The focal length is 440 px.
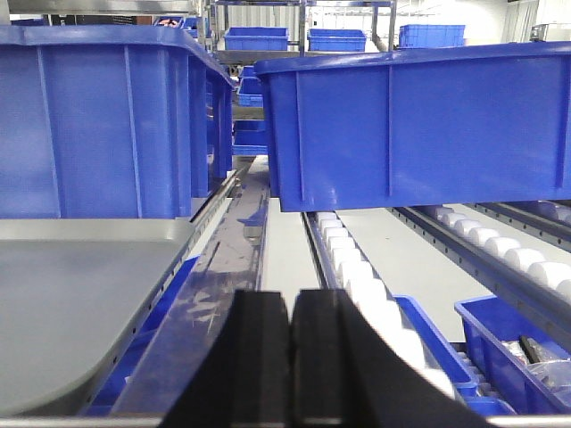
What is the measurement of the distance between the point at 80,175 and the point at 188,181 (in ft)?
0.30

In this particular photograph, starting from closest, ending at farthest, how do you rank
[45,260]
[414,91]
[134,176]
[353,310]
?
[353,310], [45,260], [134,176], [414,91]

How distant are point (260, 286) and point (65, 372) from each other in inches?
4.98

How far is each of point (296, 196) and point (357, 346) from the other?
1.429 feet

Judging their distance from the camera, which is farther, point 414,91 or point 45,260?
point 414,91

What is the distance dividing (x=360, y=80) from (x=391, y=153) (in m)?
0.09

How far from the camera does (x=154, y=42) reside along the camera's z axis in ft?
1.13

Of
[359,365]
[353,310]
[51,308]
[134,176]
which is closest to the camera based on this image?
[359,365]

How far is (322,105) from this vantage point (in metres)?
0.49

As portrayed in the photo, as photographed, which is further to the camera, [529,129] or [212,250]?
[529,129]

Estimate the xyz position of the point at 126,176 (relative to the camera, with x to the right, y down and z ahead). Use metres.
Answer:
(-0.141, -0.020, 0.391)

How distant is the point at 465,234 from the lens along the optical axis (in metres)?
0.47

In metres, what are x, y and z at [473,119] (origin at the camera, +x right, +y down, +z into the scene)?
(0.209, -0.089, 0.494)

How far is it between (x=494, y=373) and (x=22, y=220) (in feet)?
2.76

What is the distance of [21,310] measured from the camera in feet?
0.86

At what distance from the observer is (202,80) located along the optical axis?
1.466ft

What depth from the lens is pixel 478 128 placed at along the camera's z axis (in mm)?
497

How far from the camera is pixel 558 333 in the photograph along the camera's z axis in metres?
0.30

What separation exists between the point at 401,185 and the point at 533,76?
0.18 m

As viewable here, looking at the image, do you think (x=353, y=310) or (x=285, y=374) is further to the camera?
(x=353, y=310)

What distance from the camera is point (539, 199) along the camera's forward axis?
0.52 meters

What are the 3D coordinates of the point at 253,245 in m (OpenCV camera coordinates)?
(-0.026, 0.038, 0.361)

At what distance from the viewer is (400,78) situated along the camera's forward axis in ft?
1.56
